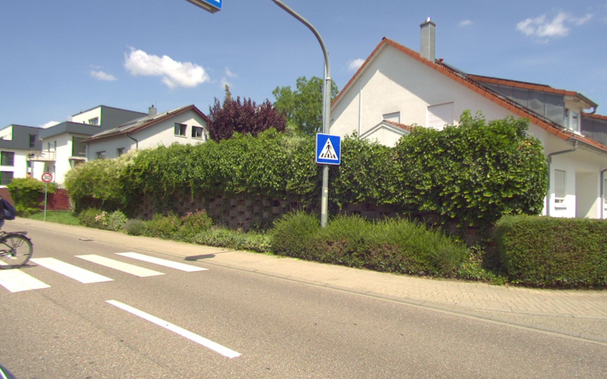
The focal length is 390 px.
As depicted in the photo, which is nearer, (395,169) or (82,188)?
(395,169)

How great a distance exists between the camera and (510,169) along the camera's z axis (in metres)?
7.54

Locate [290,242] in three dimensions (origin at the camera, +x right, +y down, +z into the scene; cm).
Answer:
(-35, 135, 1025)

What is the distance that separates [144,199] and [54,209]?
15.3 metres

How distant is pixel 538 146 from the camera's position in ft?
25.2

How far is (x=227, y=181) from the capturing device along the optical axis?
13595 millimetres

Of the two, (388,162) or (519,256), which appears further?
(388,162)

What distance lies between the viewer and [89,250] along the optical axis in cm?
1161

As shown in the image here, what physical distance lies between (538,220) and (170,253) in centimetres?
927

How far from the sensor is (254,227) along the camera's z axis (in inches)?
516

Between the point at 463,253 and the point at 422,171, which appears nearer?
the point at 463,253

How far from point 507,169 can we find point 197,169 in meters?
10.6

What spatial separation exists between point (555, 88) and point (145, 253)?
1445cm

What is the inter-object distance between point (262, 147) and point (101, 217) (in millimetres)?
11599

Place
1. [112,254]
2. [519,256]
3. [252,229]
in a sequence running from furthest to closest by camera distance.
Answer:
1. [252,229]
2. [112,254]
3. [519,256]

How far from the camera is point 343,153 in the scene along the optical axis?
10.3 meters

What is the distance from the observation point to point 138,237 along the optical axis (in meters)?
15.8

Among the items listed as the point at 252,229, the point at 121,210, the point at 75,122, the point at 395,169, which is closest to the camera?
the point at 395,169

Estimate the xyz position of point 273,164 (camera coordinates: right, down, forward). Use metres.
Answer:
(-0.89, -0.73, 11.74)

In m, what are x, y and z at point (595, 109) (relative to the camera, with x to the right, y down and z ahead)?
(10.85, -2.88, 14.11)

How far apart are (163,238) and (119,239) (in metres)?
1.88

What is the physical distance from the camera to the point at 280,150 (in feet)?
38.4

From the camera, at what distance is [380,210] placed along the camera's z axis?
9.82 meters
